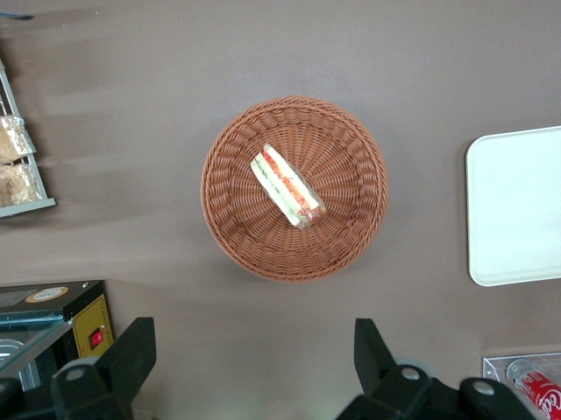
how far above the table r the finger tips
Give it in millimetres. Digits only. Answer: 437
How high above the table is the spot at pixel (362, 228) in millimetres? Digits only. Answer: 42
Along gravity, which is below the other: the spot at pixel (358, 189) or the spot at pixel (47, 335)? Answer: spot at pixel (358, 189)
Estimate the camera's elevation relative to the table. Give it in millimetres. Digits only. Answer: 587
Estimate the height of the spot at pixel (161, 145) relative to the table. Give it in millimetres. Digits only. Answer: 0
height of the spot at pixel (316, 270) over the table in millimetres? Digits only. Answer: 47
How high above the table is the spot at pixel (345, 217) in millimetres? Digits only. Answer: 15
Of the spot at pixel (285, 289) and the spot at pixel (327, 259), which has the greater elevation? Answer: spot at pixel (327, 259)
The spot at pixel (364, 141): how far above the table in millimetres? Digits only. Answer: 62
